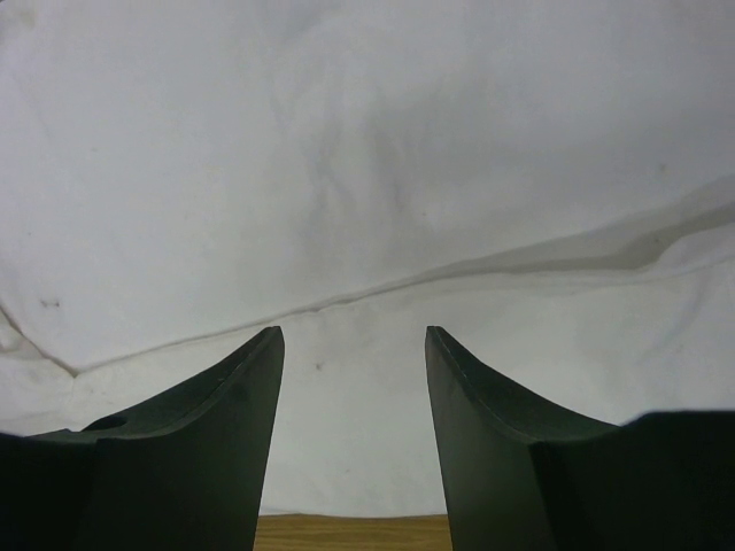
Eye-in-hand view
With the spot at pixel (577,39) as zero, what's the depth of the spot at pixel (517,279) in m? Round it.
0.04
Is the spot at pixel (485,509) or is the spot at pixel (519,214) the farther one from the camera?
spot at pixel (519,214)
What distance separates the spot at pixel (511,328) from the camera in m? Round it.
0.23
What depth does the camera see the spot at pixel (654,84) at in m? Round it.
0.17
Report the depth value at the spot at pixel (171,294). (Unit: m) Round it.
0.28
Straight-line distance, the spot at pixel (511,328) to the spot at pixel (171,294) in m? Round it.
0.20
